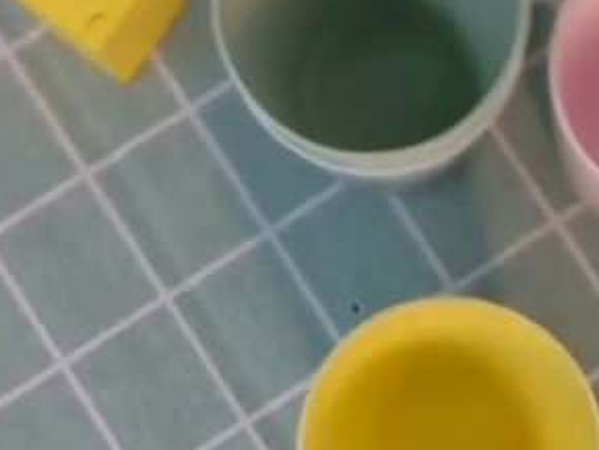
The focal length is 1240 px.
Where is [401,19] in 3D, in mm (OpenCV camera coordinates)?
(34, -67, 414)

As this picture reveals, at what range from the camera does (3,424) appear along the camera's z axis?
1.421 feet

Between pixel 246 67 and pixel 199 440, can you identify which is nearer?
pixel 246 67

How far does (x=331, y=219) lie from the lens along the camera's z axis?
435mm

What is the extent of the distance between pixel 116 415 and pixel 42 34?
0.448ft

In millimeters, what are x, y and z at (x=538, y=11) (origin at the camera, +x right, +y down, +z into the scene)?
(82, -74, 435)

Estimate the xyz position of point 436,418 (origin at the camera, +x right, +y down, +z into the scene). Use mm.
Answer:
(45, 64, 405)

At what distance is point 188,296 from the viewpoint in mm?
435

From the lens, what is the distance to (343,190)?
1.432 ft

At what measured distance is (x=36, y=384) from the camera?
1.425 feet

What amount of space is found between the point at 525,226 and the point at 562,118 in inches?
3.35

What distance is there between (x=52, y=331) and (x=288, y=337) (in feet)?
0.266

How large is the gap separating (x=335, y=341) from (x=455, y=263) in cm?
5.0

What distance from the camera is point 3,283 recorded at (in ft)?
1.447

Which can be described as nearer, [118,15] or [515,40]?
[515,40]

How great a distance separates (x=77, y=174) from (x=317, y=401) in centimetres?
15.0

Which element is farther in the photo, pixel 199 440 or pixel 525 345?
pixel 199 440

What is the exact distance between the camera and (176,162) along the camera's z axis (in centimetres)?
44.3

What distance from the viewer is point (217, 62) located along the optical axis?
44.9cm

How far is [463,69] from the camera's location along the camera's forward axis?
41.1 cm

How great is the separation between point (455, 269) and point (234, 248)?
0.077 metres
